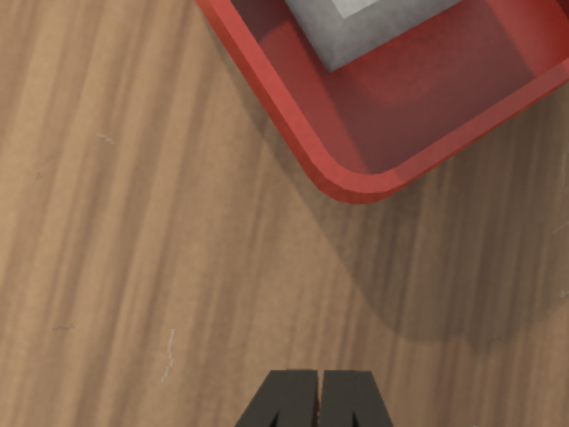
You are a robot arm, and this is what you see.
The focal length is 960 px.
Q1. How far is the surface at (64, 0) laterally from where the fingertips are?
A: right by 9 cm
B: left by 9 cm
A1. B

Q2. Please estimate how far the tray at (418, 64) lies ahead of the gripper tips along its pointing axis.
A: 20 cm
B: 32 cm
A2. A

Q3. Would moving the gripper 40 cm in its pointing direction leave it still before the surface at (64, 0)?
A: Yes
B: No
A3. B

Q4. To grab the tray, do I steer left or right?
A: left
B: right
A4. B

